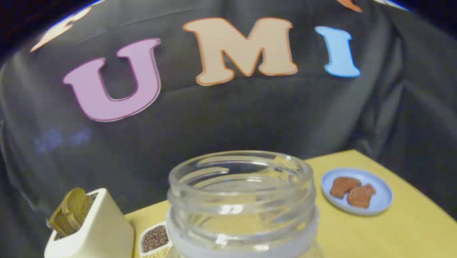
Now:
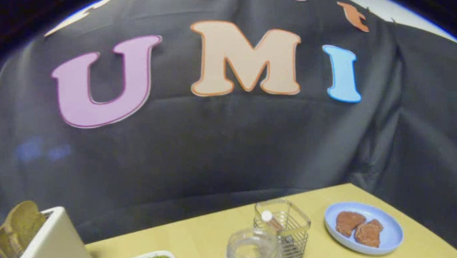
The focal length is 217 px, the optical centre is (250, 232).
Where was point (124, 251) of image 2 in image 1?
[155, 217]
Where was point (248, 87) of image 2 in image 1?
[248, 73]
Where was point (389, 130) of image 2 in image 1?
[392, 100]
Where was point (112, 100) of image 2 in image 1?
[128, 96]
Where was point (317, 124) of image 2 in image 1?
[318, 98]
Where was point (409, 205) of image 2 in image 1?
[417, 172]
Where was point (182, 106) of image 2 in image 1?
[190, 95]
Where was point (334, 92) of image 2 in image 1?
[332, 69]
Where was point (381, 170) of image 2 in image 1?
[386, 138]
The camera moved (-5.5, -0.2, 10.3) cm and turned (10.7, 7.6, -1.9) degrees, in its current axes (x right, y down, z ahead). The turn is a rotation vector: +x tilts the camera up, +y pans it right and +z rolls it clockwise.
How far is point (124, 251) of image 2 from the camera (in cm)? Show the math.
Same point in image 1: (155, 217)
Lens distortion: too large to triangulate
Estimated depth ≈ 39.6 cm
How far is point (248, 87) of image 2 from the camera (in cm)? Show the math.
Same point in image 1: (248, 73)
Lens distortion: too large to triangulate
Estimated depth ≈ 47.0 cm
